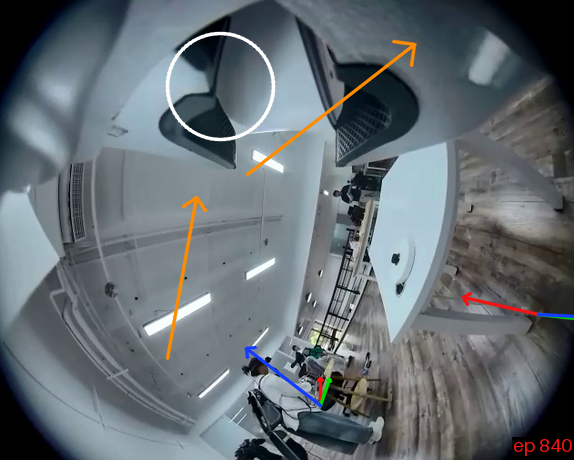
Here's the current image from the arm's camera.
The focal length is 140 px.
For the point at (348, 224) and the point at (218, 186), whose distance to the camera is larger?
the point at (348, 224)
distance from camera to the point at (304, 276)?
4.72 meters
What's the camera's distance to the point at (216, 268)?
2.92 meters
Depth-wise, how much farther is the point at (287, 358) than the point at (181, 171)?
2.47 meters
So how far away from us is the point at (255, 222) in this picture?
3.64 meters
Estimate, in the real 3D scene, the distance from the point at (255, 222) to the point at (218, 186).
1.44 meters
